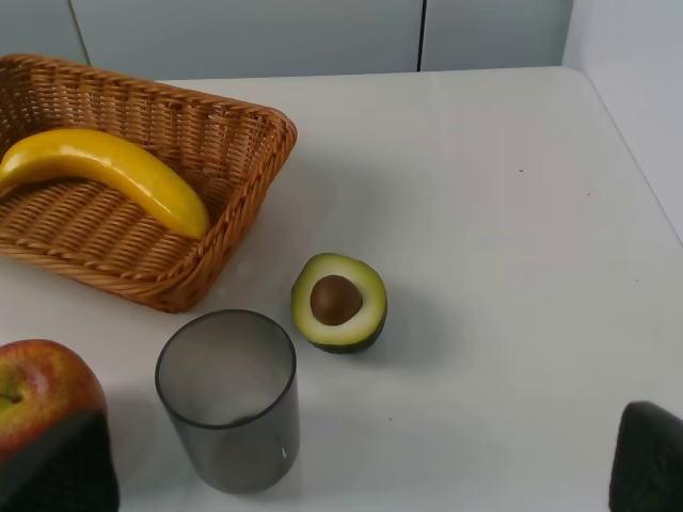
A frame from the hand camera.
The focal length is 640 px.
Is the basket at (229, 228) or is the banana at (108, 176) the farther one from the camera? The banana.
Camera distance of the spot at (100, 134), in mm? 510mm.
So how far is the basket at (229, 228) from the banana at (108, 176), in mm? 132mm.
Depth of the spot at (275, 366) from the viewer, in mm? 363mm.
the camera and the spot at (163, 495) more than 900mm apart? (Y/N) N.
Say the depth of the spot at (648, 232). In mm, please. 518mm.
